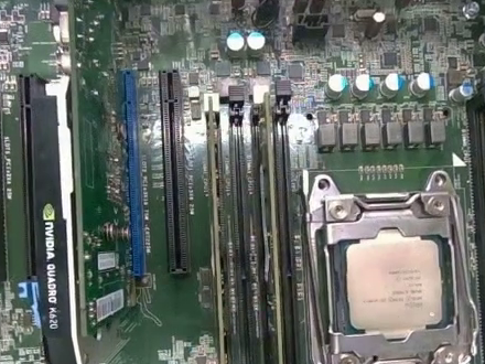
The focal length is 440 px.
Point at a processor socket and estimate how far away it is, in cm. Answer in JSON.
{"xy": [392, 311], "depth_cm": 19.6}
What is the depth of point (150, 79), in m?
0.199
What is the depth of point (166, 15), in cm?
20.0
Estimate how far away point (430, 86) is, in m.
0.199
